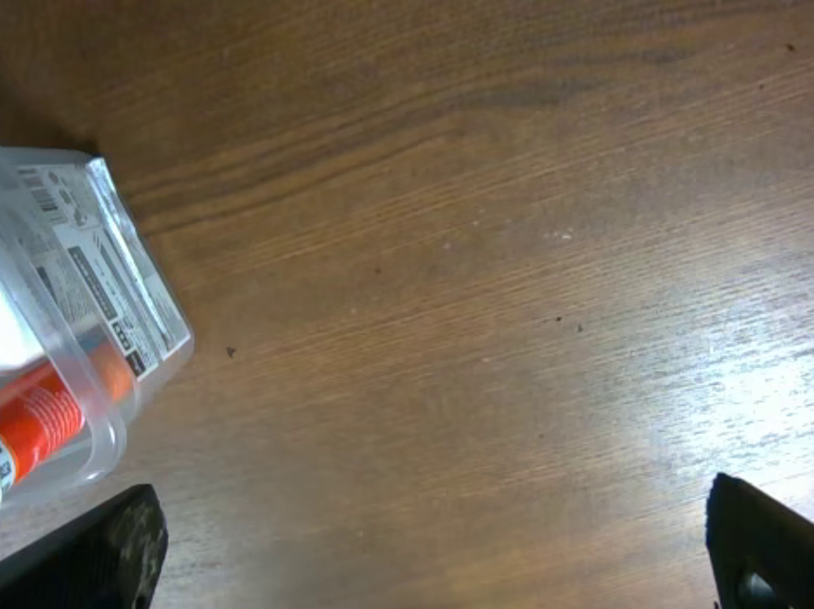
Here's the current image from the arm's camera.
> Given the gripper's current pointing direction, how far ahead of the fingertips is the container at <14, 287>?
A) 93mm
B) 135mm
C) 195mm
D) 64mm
A)
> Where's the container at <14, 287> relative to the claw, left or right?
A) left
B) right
A)
